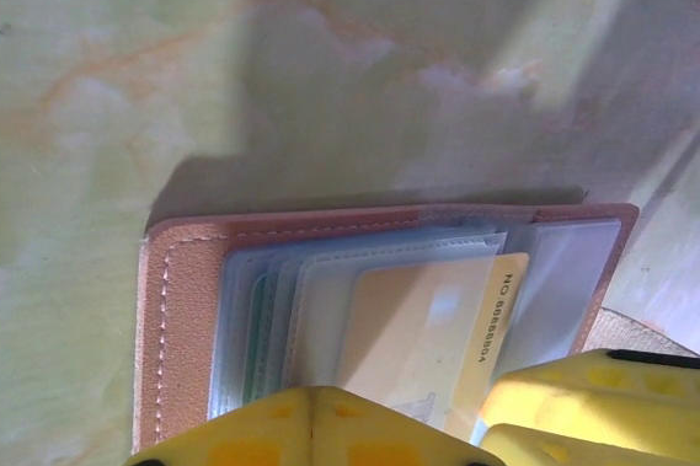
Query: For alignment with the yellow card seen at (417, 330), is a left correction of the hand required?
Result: No
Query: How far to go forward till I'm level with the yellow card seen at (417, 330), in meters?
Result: 0.015
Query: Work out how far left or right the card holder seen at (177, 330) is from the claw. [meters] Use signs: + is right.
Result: -0.023
